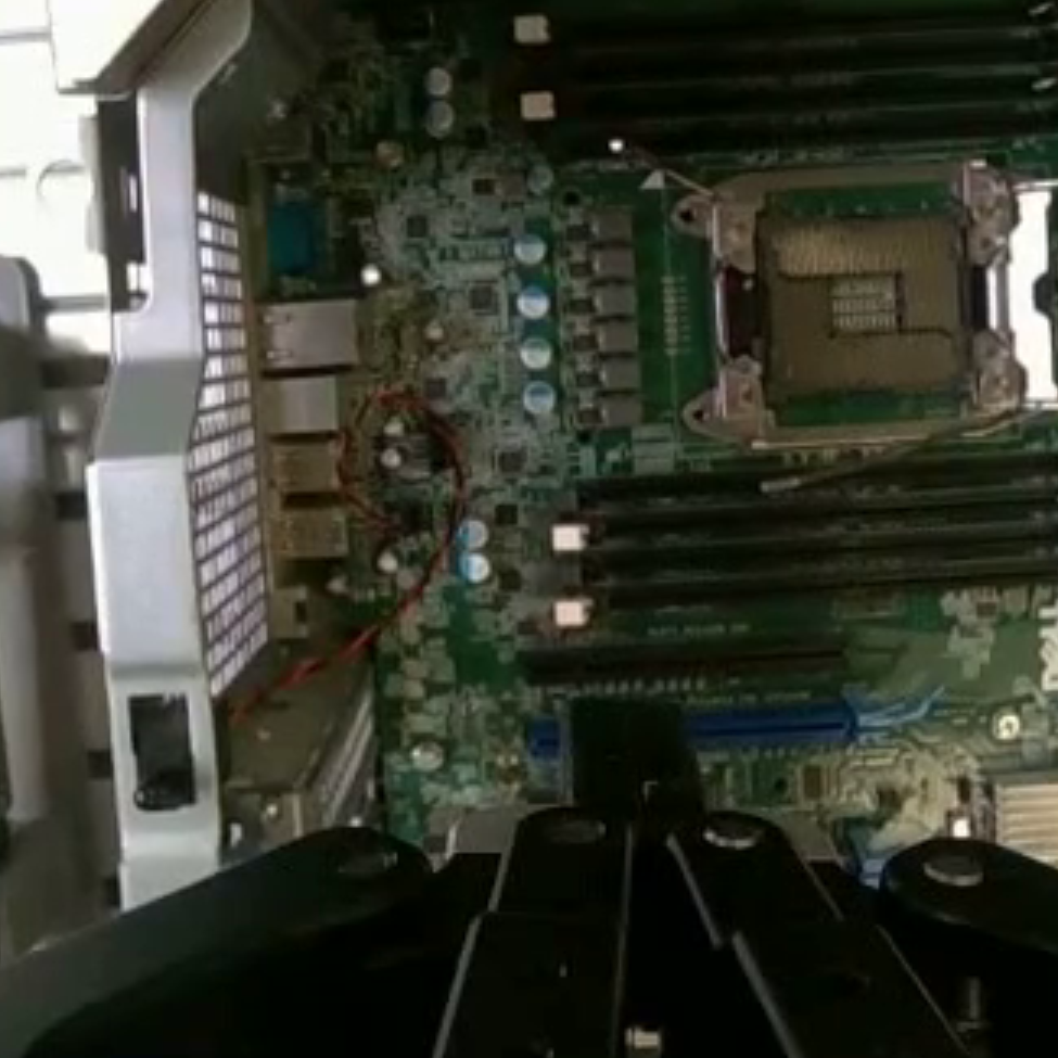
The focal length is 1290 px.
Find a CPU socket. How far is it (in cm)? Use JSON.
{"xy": [864, 297], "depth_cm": 35.4}
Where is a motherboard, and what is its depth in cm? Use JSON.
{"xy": [776, 359], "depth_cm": 35.4}
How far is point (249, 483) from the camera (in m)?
0.308
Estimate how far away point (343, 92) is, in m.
0.356
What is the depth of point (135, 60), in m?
0.216
